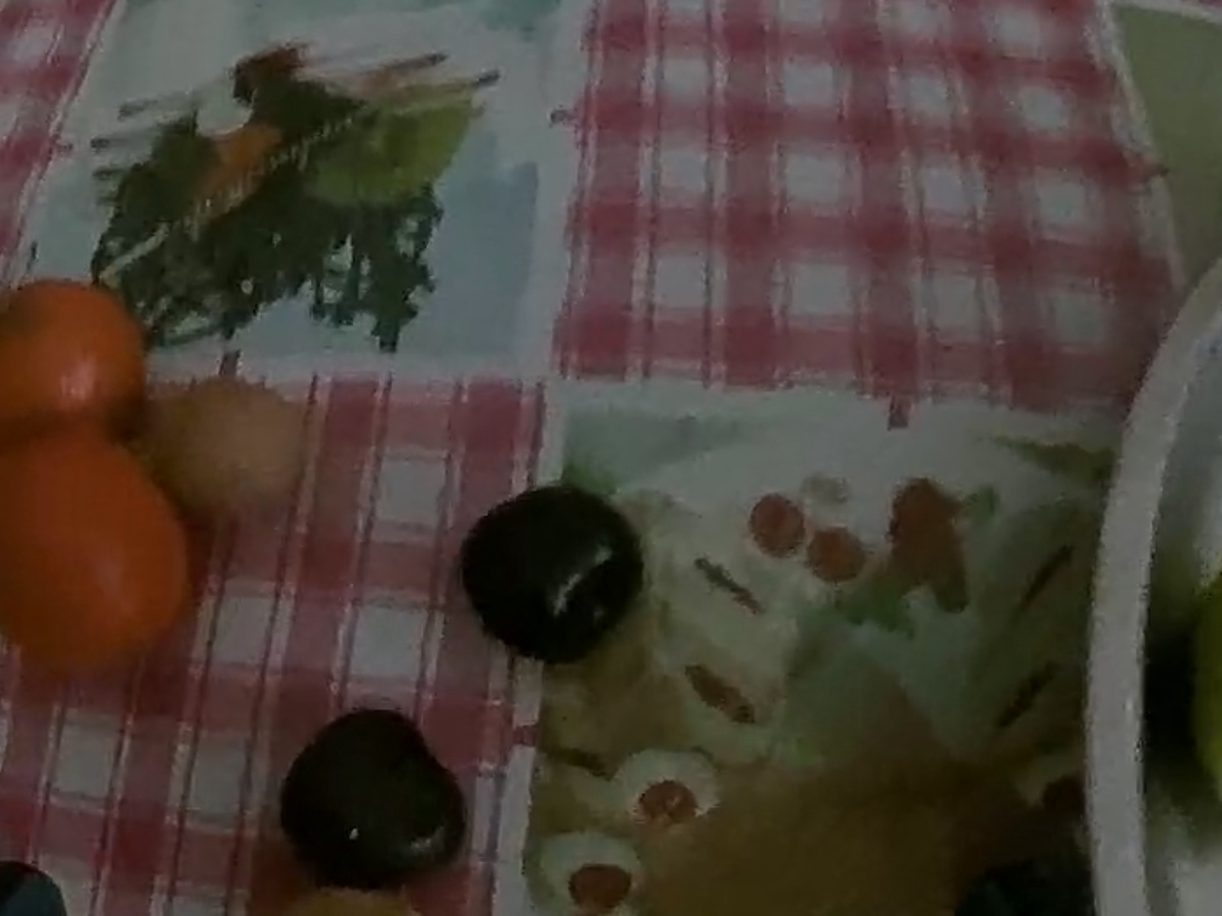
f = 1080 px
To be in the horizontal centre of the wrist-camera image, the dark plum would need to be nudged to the right.
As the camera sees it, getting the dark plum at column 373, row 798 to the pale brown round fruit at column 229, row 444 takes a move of 0.026 m left, 0.053 m up and 0.020 m forward.
